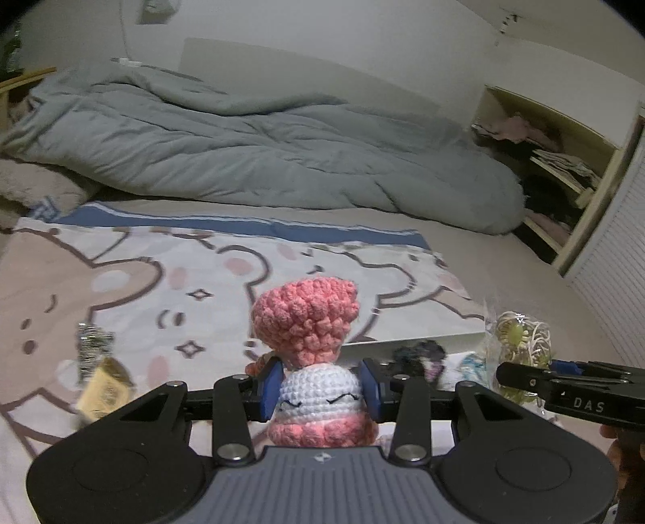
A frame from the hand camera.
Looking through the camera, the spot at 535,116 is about 102.4 centimeters away.
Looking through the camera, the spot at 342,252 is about 61.3 centimeters away.
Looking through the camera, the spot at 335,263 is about 57.9 centimeters away.
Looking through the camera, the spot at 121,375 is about 27.0 centimeters away.
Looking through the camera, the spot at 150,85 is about 61.6 centimeters away.
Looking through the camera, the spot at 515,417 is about 6.9 centimeters away.
